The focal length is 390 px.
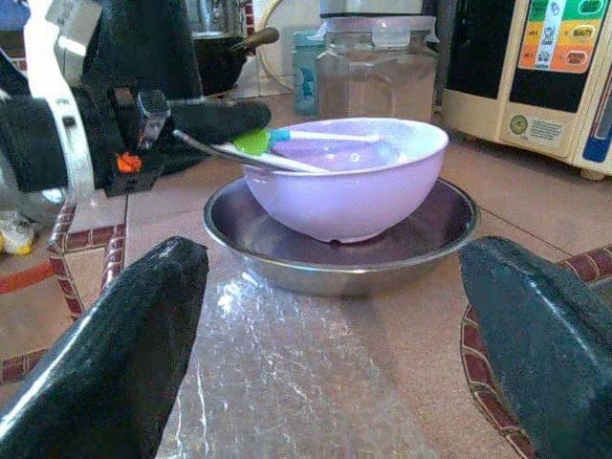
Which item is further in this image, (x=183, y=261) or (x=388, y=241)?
(x=388, y=241)

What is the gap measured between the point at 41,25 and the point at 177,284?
0.629 feet

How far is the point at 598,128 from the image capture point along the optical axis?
320 mm

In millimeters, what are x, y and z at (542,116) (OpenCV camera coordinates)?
(225, -102, 360)

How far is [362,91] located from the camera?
0.405 metres

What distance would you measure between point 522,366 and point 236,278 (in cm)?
19.4

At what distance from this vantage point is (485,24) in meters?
0.402

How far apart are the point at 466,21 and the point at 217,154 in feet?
1.166

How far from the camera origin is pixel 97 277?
0.315m

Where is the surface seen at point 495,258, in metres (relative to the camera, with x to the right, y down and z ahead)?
(0.042, 0.007, 0.083)

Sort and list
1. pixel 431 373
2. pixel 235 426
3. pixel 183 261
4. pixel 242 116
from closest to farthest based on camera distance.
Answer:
pixel 183 261 < pixel 235 426 < pixel 431 373 < pixel 242 116

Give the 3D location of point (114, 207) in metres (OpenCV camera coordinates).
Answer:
(-0.176, -0.015, 0.353)

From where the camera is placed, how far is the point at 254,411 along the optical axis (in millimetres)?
162

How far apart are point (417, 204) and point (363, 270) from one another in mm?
76

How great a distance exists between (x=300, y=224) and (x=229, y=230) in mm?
52

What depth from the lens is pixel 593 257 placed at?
0.256m

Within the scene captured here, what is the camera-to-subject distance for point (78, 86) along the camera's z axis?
0.191 meters

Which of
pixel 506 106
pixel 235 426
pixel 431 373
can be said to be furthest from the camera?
pixel 506 106

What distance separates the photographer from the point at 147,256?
0.273ft

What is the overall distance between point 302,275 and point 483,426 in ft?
0.337

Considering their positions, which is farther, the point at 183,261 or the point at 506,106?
the point at 506,106

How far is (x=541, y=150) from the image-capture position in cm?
36.8

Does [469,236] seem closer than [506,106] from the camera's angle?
Yes
